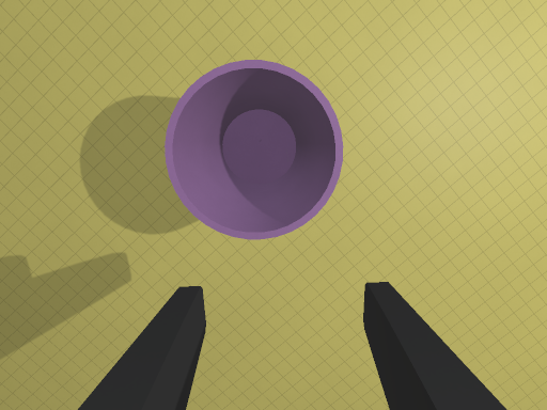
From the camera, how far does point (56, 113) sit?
0.703 ft

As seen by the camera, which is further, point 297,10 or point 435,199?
point 435,199

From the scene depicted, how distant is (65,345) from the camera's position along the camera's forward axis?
243 millimetres

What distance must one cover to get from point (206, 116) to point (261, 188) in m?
0.056

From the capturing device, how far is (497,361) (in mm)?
248

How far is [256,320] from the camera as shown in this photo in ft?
0.789

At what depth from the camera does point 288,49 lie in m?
0.209

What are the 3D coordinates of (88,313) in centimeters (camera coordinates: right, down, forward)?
(-12.1, 7.1, 23.8)

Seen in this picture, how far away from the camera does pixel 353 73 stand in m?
0.212

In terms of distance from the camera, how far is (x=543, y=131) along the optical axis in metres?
0.219

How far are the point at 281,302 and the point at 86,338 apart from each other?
0.132 meters

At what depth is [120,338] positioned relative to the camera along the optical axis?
24.2 centimetres

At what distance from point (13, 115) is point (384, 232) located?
233mm

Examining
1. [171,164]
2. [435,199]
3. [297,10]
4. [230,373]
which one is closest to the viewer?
[171,164]

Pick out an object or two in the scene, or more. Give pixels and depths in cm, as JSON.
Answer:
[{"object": "cup", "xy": [253, 150], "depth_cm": 21.5}]

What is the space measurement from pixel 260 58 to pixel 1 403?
0.286 meters

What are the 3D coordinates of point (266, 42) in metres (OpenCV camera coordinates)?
(-0.004, -0.093, 0.208)

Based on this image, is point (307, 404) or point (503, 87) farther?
point (307, 404)
